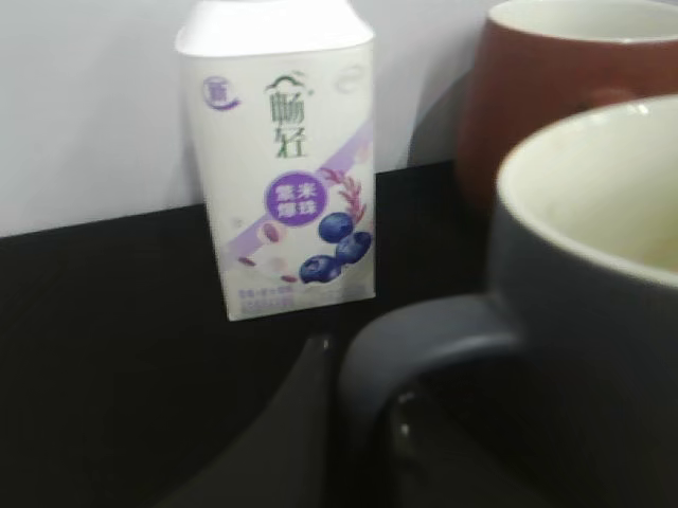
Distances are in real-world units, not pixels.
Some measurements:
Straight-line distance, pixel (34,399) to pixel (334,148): 11.6 centimeters.
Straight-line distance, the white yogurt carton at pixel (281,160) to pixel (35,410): 10.2 centimeters.
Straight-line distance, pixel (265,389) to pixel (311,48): 9.8 centimeters.
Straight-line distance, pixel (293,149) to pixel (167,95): 9.7 centimeters.
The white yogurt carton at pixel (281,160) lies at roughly 15.3 centimeters from the camera.
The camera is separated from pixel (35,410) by 15.2 centimeters.
